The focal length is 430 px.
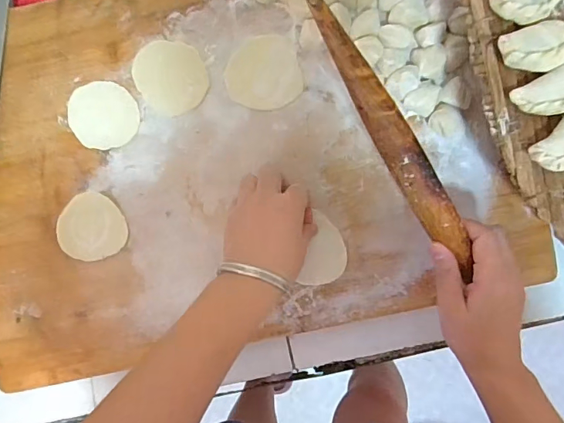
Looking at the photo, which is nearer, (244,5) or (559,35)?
(559,35)

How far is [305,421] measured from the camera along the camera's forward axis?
3.779 feet

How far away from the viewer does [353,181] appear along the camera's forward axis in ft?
1.387

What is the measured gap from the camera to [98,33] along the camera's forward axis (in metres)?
0.418

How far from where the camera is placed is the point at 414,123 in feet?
1.383

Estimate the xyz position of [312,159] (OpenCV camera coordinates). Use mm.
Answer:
(30, -51, 424)

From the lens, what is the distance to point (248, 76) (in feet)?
1.374

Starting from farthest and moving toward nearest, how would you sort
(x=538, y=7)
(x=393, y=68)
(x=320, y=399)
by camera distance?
(x=320, y=399) > (x=393, y=68) > (x=538, y=7)

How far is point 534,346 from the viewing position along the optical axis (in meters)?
1.169

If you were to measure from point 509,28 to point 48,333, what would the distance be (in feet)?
1.600

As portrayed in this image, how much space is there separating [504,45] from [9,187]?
0.451 meters

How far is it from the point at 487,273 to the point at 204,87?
0.985 feet

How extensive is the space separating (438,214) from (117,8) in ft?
1.151

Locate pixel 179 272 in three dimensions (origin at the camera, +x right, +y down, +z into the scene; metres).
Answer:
(-0.101, 0.060, 0.428)

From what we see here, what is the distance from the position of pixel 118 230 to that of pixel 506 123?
1.157 feet

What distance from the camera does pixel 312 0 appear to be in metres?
0.299

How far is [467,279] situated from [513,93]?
148 millimetres

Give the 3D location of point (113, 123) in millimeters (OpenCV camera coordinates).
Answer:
(-163, -85, 418)

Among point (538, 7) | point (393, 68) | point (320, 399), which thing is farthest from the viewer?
point (320, 399)

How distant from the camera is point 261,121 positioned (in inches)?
16.62

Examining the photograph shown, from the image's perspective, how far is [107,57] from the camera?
1.372 ft

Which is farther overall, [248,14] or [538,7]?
[248,14]

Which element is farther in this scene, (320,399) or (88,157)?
(320,399)
